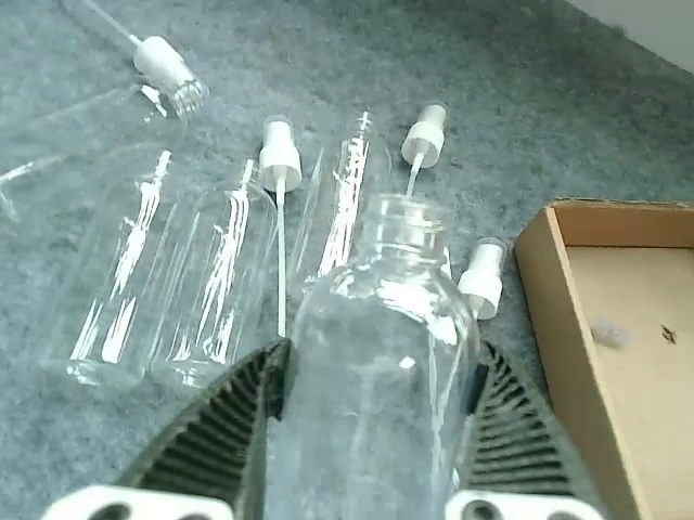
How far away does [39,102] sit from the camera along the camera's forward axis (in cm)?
27.2

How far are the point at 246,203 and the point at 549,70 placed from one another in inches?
9.60

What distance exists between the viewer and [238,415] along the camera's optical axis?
3.84 inches

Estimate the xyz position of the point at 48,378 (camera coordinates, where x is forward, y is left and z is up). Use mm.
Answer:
(212, 135, -51)

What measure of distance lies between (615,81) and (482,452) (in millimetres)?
361

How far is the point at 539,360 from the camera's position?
10.07 inches

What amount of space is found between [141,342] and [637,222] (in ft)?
0.87

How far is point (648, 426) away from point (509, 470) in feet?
0.67

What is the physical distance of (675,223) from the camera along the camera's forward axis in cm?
27.9

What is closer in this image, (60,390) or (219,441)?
(219,441)

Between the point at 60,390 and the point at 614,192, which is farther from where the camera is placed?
the point at 614,192

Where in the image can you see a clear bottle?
[378,335]

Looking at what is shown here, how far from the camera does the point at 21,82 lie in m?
0.28

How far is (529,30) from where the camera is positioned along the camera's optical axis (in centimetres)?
37.3

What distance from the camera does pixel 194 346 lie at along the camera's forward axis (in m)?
0.23

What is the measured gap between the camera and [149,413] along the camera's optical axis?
21.4cm

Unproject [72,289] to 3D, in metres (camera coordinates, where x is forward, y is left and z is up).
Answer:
(0.231, 0.135, -0.014)

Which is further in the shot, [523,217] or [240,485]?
[523,217]
